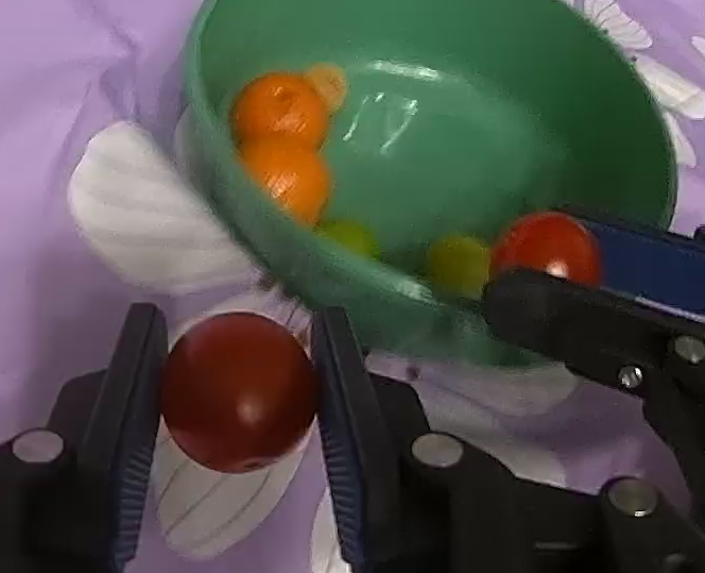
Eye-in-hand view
Q: From where the camera sits, does the spot at (x=279, y=356) lie nearer than the green bowl near (x=585, y=41)? Write 1 for yes and 0 for no.
A: 1
Q: From where the camera sits, does the spot at (x=289, y=511) lie nearer than the spot at (x=371, y=88)? Write 1 for yes and 0 for no.
A: 1
Q: From where the camera sits, does the spot at (x=186, y=3) lie nearer than the spot at (x=416, y=505)? Write 1 for yes and 0 for no.
A: 0
Q: From where the camera sits, does the spot at (x=83, y=80) lie nearer than the spot at (x=69, y=523)? Write 1 for yes and 0 for no.
A: 0
Q: Using depth, how far is the green bowl near (x=585, y=41) from the spot at (x=416, y=505)? (Unit: millimetres)
A: 279 millimetres
Q: Not the pixel distance, the real one: how far is the spot at (x=69, y=523) from the spot at (x=279, y=356)? (Unit: millimetres)
A: 49 millimetres
